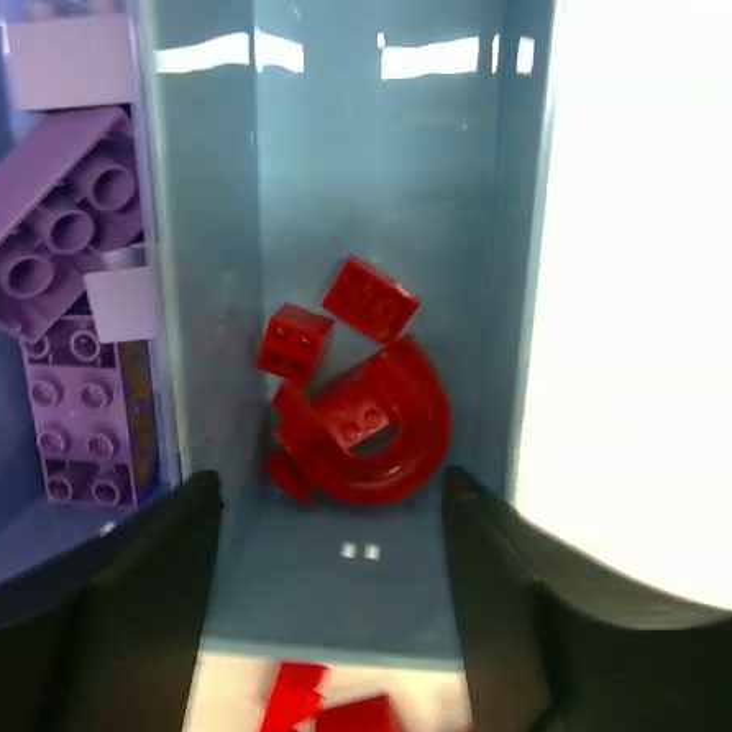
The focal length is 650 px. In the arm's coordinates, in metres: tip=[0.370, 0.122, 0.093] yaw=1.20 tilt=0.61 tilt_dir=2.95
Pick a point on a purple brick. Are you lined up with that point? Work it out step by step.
Purple brick: pixel (15, 250)
Going straight down, the gripper lands at: (355, 420)
Offset right in the image ≈ -0.085 m
Offset up in the image ≈ 0.052 m
Image right, in the arm's axes = (cos(yaw), sin(yaw)) = (cos(1.20), sin(1.20)) = (0.362, 0.932)
Image up, in the arm's axes = (-sin(yaw), cos(yaw)) = (-0.932, 0.362)
Move = offset right * image right + offset up * image up = -0.085 * (0.362, 0.932) + 0.052 * (-0.932, 0.362) = (-0.079, -0.060) m
New position = tip + move = (0.370, 0.122) + (-0.079, -0.060) = (0.291, 0.062) m
Length of the move = sqrt((-0.079)^2 + (-0.060)^2) = 0.099 m
Lined up (within 0.02 m)? 0.099 >= 0.02, so no
